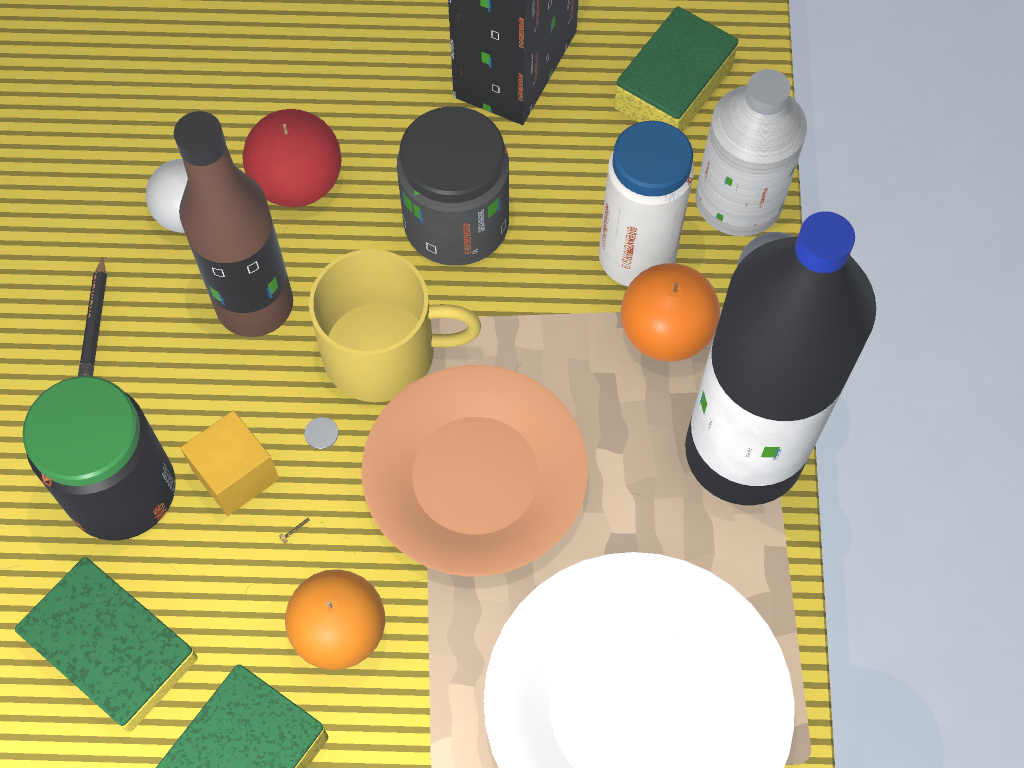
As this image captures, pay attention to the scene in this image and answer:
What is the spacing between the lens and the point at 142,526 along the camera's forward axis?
1055 millimetres

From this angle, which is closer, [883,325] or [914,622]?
[914,622]

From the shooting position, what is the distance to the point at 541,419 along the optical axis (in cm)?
109.4

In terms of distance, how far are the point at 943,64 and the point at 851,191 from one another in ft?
0.820

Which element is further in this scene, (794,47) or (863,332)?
(794,47)

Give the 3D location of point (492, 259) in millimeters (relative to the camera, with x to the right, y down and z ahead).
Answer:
(-15, -97, 1164)

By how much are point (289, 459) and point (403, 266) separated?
0.165 meters

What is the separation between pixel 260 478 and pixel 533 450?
0.648 ft

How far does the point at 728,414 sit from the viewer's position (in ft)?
3.162

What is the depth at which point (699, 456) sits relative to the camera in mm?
1057

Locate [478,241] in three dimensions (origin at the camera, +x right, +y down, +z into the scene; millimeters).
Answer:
(-25, -108, 1129)

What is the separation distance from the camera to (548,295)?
115.1cm

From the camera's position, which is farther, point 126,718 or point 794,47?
point 794,47

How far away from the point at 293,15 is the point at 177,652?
555mm

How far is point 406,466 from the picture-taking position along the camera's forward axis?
108.5 cm

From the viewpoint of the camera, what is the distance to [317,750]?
0.999 metres

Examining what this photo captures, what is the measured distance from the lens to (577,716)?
101.3 cm
